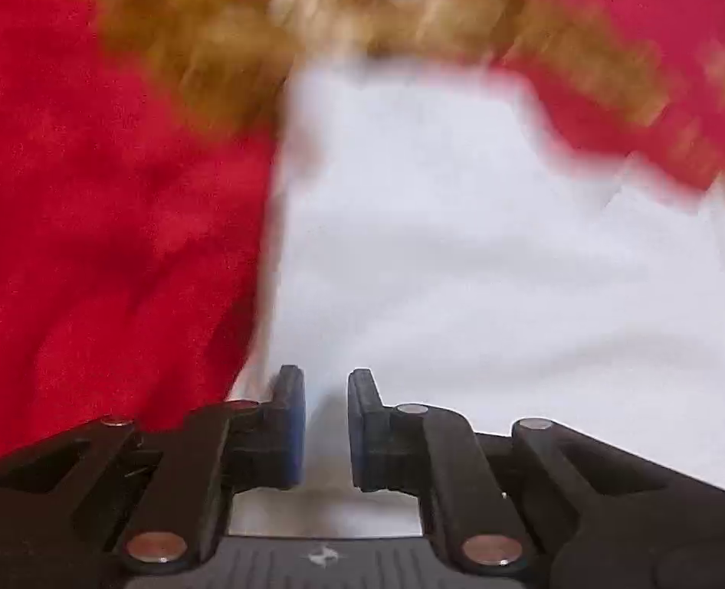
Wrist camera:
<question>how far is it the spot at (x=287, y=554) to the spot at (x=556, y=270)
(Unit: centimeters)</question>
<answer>about 20.2 cm</answer>
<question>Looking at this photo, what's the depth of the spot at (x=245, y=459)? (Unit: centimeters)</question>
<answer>about 9.7 cm</answer>
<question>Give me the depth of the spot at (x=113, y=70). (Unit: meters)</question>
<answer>about 0.234 m</answer>
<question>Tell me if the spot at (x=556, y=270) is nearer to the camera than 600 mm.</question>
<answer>yes</answer>
